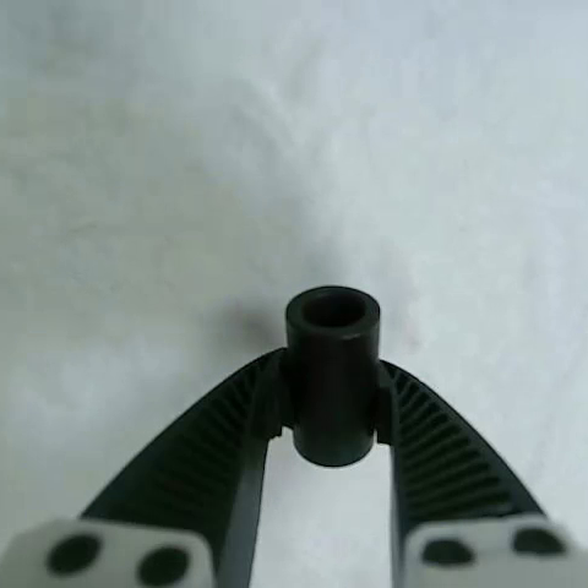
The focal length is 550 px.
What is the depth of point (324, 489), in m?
0.149
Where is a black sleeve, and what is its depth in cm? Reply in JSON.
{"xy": [335, 366], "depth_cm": 11.3}
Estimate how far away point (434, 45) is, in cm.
13.0
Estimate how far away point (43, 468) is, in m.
0.142
